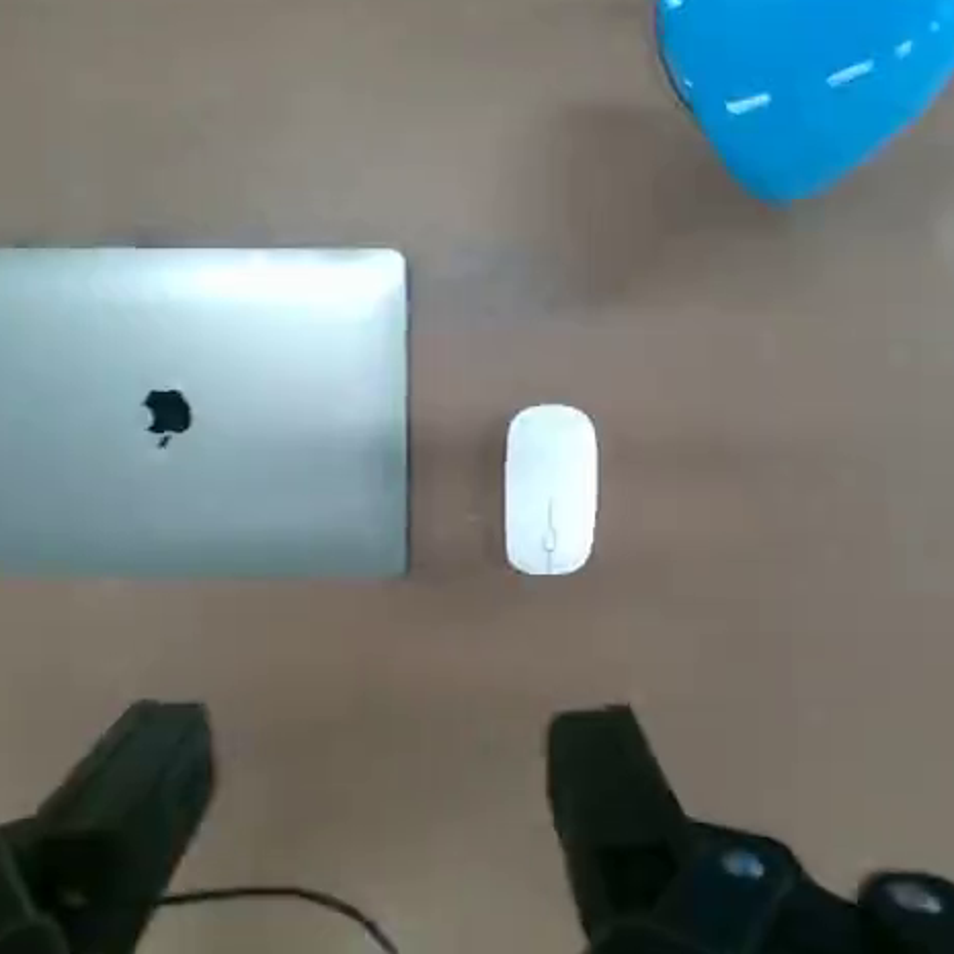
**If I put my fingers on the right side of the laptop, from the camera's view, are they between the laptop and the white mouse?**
yes

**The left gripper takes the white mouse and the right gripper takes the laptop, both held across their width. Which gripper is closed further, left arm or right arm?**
left arm

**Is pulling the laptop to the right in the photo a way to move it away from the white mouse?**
no

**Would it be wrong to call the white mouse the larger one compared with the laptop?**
yes

